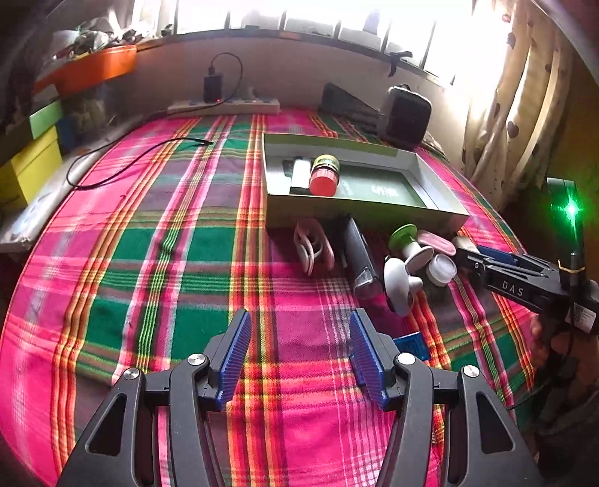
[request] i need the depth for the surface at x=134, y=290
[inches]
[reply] approximately 5.5 inches
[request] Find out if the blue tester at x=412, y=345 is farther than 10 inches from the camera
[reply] no
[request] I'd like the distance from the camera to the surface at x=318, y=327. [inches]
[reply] approximately 5.8 inches
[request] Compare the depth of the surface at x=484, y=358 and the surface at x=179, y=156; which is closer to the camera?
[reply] the surface at x=484, y=358
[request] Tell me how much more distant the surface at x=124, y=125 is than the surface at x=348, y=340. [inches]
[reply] approximately 8.9 inches
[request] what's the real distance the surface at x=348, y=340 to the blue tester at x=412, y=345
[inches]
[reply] approximately 1.7 inches
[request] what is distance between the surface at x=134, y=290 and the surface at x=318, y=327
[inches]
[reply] approximately 5.4 inches
